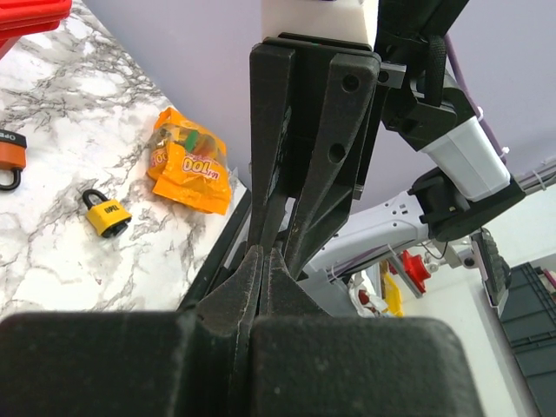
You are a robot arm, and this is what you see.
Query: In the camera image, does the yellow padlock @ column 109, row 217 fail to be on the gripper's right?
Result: yes
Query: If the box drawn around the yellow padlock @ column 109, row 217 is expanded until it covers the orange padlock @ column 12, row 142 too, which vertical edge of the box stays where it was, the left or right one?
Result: right
